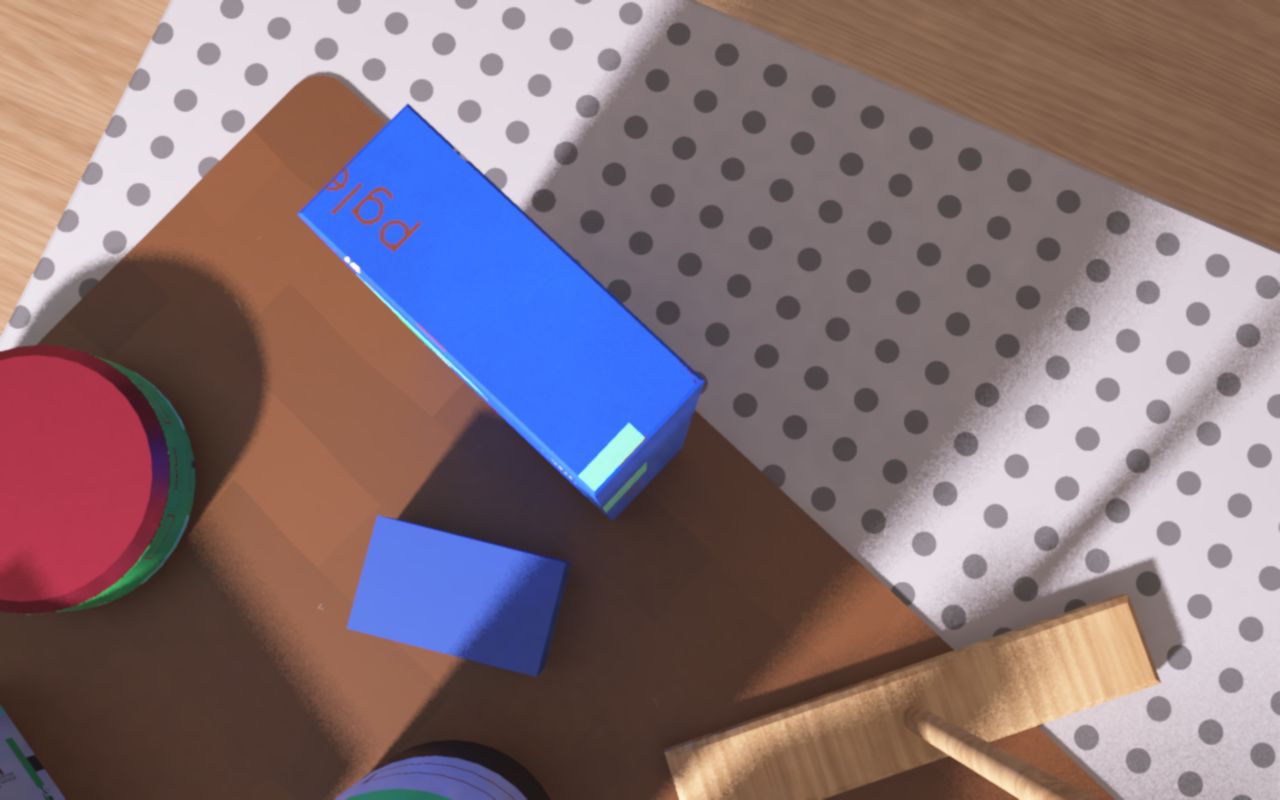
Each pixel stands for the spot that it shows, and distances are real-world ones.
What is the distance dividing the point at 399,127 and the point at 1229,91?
1263 millimetres

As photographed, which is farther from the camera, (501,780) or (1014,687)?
(1014,687)

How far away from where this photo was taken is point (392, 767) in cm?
41.0

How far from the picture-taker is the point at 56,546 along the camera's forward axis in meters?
0.436

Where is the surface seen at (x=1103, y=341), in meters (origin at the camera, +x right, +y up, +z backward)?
(0.159, 0.020, -0.481)

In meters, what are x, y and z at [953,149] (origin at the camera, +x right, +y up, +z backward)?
(0.109, 0.087, -0.488)

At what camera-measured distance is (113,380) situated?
1.454ft

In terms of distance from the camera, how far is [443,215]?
30.2 cm

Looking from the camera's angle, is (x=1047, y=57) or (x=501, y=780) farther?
(x=1047, y=57)

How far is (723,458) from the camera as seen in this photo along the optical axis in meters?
0.474

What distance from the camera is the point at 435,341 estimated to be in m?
0.299

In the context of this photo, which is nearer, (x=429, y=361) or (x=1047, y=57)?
(x=429, y=361)

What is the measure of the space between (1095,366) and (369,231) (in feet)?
0.916

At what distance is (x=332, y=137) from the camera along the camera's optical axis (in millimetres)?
487

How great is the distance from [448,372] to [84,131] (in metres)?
1.042

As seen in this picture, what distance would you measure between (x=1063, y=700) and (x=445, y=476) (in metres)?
0.215

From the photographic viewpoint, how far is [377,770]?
1.377ft
